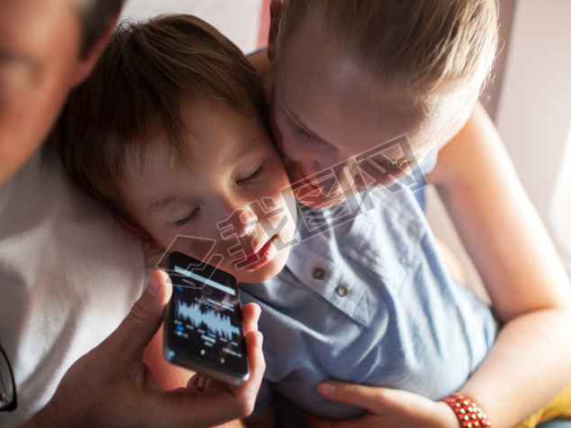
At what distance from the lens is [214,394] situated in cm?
51

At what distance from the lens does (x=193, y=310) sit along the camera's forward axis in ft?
1.66

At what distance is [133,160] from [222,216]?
103 millimetres

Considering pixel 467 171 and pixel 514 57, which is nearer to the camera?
pixel 467 171

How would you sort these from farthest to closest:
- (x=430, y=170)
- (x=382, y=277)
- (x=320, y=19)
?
1. (x=430, y=170)
2. (x=382, y=277)
3. (x=320, y=19)

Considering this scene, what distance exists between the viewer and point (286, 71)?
1.80 feet

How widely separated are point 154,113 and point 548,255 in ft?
2.13

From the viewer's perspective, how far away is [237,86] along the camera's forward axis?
593 mm

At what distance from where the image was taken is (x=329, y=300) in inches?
27.3

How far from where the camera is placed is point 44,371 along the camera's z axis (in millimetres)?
533

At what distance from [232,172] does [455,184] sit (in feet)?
1.46

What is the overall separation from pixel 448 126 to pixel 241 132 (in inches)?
8.6

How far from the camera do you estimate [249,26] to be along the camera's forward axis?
3.31 ft

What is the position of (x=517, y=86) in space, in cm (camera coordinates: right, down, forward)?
(47, -26, 114)

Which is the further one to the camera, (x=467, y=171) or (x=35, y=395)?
(x=467, y=171)

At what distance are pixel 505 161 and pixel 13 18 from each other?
2.61 feet

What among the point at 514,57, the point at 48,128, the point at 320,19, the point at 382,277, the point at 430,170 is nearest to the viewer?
the point at 48,128

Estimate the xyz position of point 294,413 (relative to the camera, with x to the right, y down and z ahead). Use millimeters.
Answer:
(14, 287, 807)

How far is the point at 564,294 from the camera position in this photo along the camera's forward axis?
0.87 m

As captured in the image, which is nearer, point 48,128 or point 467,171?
point 48,128

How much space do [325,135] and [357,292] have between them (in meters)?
0.25

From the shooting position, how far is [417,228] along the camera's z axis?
2.62 ft

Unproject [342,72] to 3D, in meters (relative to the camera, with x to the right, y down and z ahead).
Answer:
(0.05, -0.13, 0.50)
